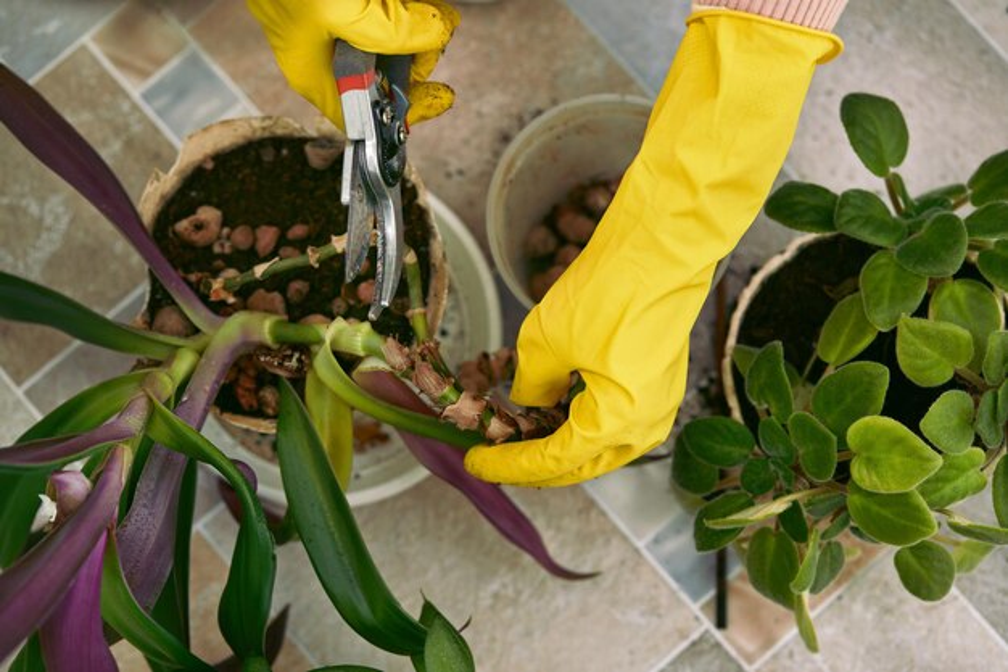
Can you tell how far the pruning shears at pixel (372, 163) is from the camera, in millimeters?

~817 mm

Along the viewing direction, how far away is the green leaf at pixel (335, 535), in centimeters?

~82.8 cm

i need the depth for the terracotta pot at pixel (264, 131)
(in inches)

~38.7 in

